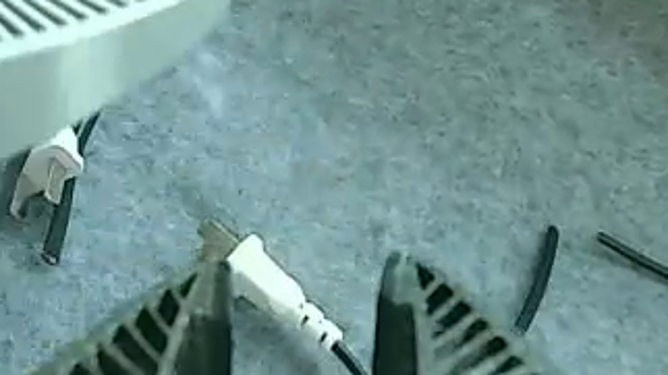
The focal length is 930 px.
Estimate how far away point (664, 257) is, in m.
0.33
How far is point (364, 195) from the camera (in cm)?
31.3
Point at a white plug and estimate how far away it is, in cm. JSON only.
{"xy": [262, 280], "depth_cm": 27.7}
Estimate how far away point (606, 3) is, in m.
0.41
